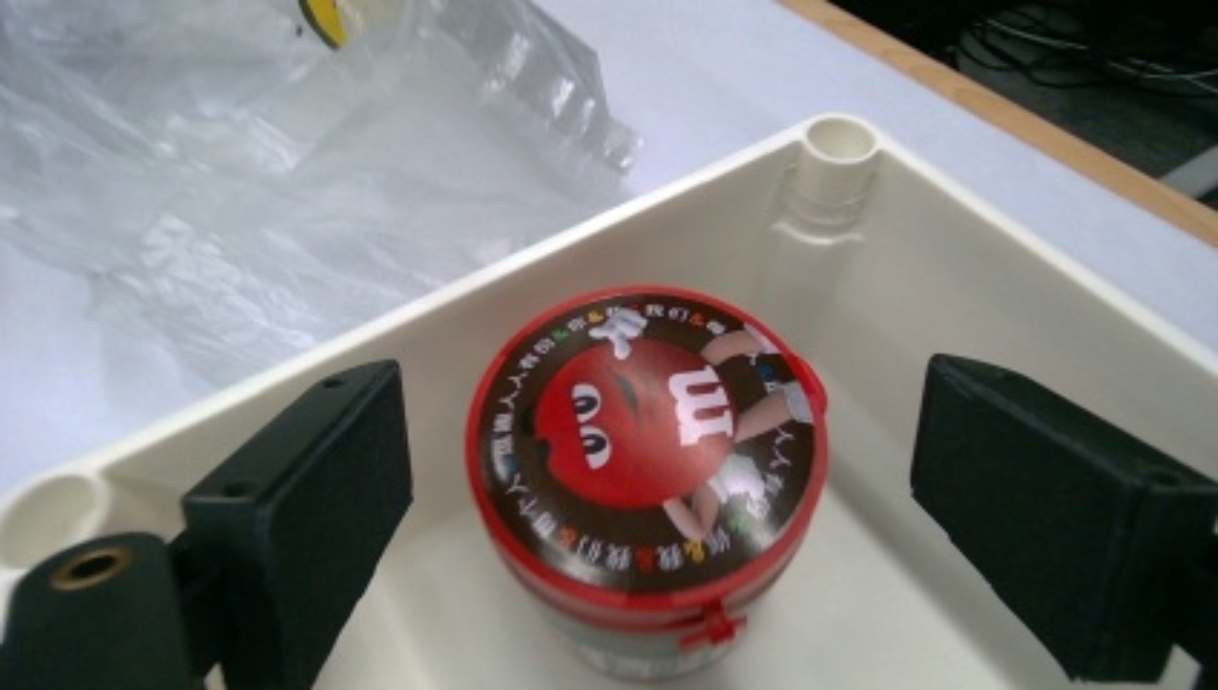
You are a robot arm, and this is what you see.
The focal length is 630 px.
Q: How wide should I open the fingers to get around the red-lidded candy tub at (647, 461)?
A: 64 mm.
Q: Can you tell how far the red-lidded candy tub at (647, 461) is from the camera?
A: 107 mm.
